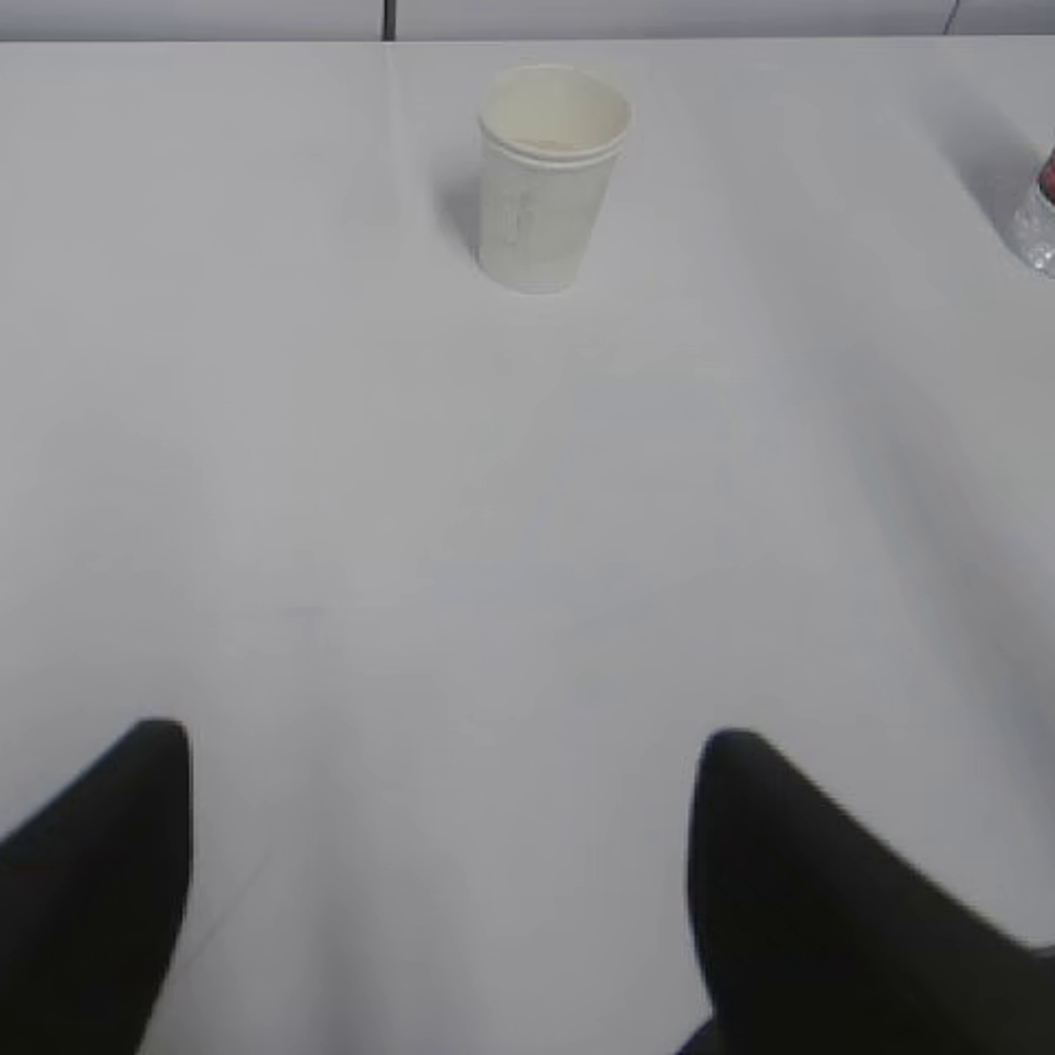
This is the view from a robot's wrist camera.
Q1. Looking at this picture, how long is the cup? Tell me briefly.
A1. Approximately 10.1 cm.

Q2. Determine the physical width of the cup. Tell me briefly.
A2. About 5.4 cm.

